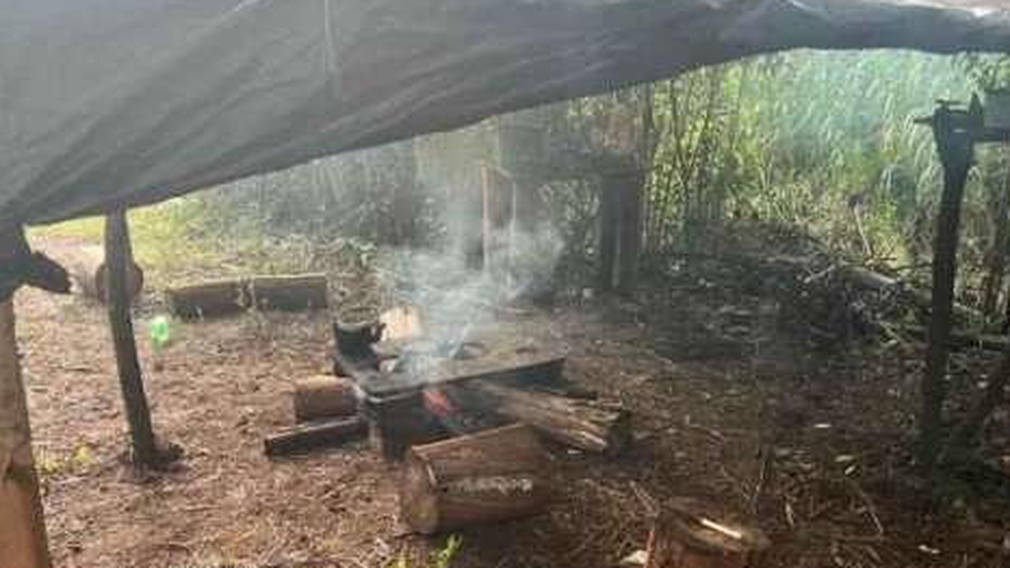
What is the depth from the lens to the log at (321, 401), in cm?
470.7
